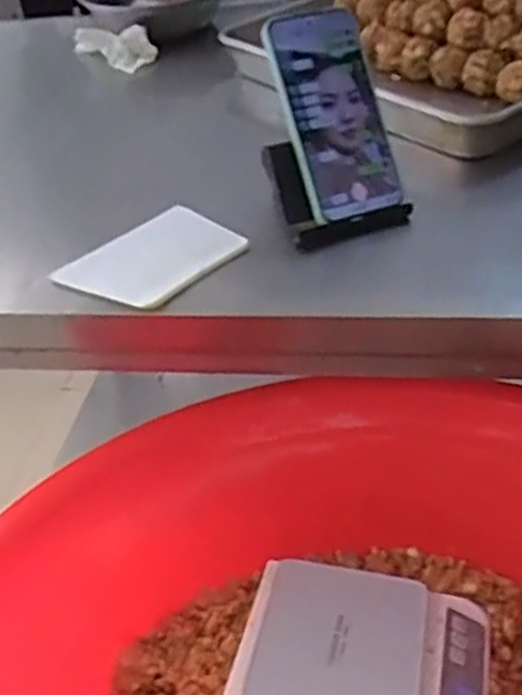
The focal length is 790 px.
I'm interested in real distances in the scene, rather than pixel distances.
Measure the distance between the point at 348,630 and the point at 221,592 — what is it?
123 mm

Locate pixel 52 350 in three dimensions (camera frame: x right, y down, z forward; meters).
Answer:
(-0.153, 0.002, 0.581)

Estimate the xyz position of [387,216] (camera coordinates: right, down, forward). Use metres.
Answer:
(0.099, -0.103, 0.617)

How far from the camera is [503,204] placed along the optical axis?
680 mm

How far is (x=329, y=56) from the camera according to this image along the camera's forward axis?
1.970 ft

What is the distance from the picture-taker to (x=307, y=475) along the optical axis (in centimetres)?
67.9

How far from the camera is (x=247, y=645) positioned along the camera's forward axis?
58.3 cm

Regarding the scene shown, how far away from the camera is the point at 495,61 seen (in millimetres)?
792

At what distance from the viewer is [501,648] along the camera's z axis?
24.71 inches

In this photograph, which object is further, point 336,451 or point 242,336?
point 336,451

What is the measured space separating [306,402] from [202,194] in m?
0.451

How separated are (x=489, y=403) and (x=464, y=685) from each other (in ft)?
0.709

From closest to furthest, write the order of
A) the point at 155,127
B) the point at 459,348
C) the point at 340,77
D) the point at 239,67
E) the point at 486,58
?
the point at 459,348 < the point at 340,77 < the point at 486,58 < the point at 239,67 < the point at 155,127

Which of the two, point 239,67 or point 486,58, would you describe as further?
point 239,67

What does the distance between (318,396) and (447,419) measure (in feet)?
0.354

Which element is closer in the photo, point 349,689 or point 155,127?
point 349,689

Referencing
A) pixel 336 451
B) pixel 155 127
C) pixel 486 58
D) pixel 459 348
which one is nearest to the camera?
pixel 459 348

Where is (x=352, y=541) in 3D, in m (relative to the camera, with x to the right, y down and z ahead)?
(0.082, 0.175, 0.700)

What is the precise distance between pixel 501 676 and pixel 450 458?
17.5cm

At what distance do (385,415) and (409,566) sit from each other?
140 mm

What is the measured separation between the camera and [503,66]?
0.787 m

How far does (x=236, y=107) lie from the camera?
89.7 centimetres

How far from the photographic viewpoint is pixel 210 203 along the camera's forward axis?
101.3 centimetres
